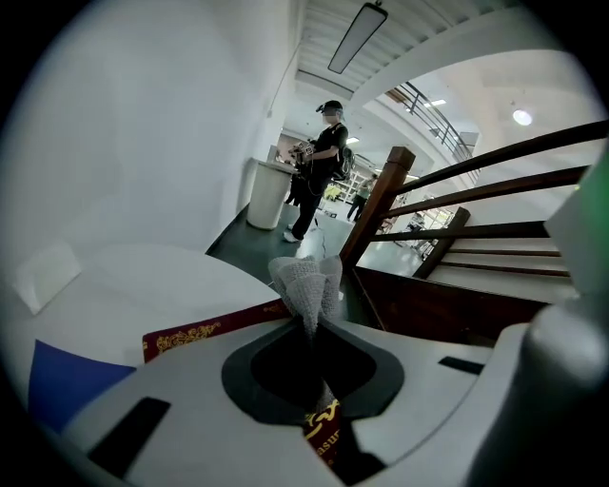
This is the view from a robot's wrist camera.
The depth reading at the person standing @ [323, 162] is 1.26 metres.
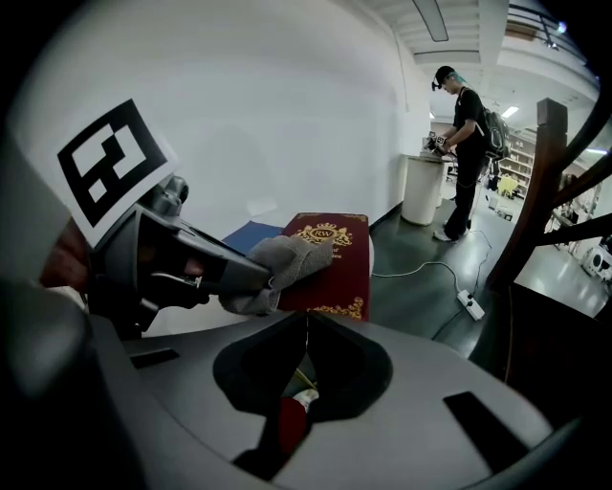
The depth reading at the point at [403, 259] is 1.05 metres.
